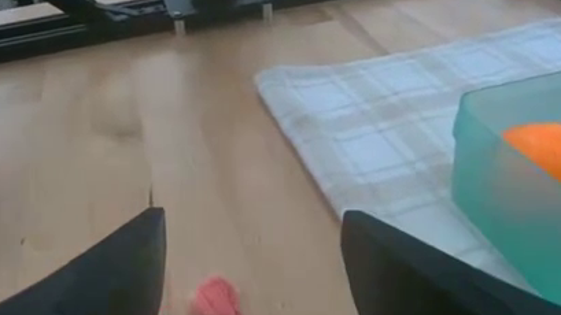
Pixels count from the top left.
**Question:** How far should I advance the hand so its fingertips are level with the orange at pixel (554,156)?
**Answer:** 0.120 m in the pointing direction.

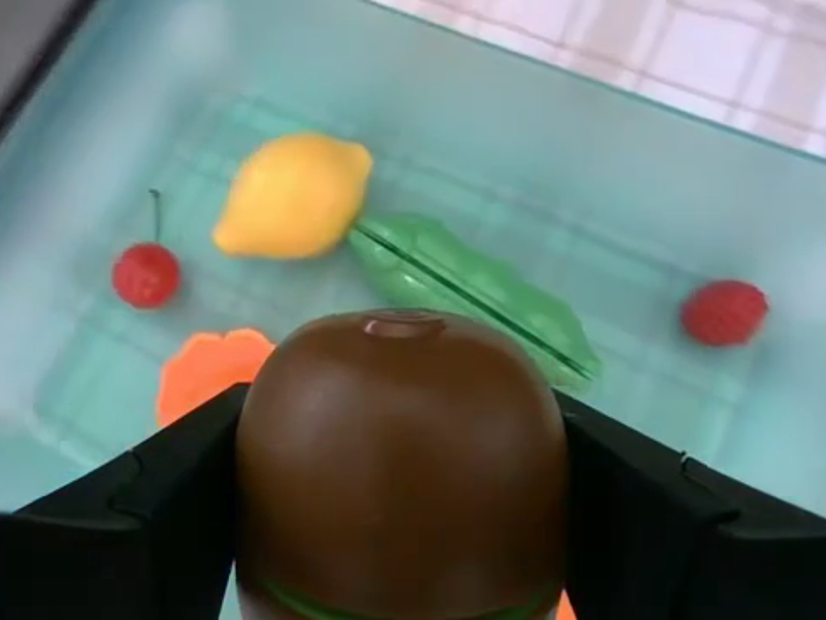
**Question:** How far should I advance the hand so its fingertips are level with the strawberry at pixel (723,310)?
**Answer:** 0.077 m in the pointing direction.

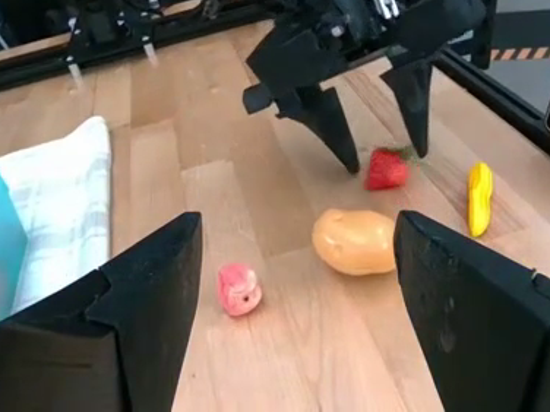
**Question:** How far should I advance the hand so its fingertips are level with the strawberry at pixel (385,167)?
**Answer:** 0.233 m in the pointing direction.

